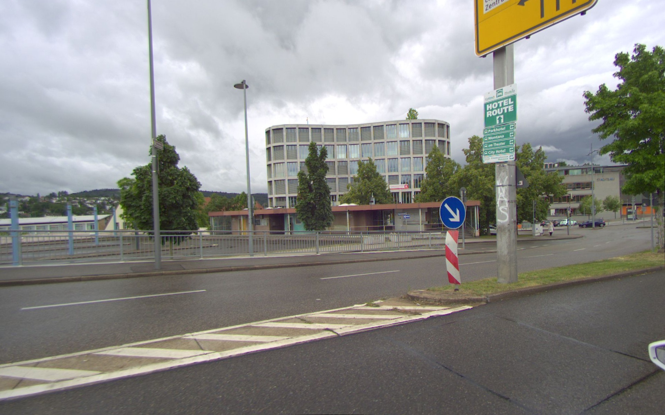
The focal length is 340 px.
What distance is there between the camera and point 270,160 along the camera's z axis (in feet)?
247

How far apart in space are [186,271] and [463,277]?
7.58 meters

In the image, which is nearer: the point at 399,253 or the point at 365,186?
the point at 399,253

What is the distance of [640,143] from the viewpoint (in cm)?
1329

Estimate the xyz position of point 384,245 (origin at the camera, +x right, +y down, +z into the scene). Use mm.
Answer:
(2551, 1756, 17429)

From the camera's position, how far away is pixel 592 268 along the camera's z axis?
879cm

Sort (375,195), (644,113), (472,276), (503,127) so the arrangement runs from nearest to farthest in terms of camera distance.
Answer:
1. (503,127)
2. (472,276)
3. (644,113)
4. (375,195)

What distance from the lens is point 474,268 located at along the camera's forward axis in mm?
10688

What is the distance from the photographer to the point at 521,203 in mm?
37219

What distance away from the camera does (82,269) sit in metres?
9.17

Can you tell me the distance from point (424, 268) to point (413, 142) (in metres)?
68.1

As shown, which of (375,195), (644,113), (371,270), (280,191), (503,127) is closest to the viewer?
(503,127)

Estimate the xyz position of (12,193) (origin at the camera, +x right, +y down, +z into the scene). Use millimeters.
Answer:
(-18662, -936, 19751)

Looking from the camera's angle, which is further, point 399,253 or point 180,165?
point 399,253

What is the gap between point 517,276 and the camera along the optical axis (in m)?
7.69

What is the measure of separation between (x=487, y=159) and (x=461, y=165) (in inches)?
1493

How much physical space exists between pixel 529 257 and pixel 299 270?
32.5 feet

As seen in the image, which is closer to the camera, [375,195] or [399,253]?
[399,253]

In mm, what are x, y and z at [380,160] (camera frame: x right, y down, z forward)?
(10155, -10586, 75811)

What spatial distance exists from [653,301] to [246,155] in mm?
13663

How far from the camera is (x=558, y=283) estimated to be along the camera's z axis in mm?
7054

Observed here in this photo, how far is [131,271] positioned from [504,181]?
9683 mm

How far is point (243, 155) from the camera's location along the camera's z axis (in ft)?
48.7
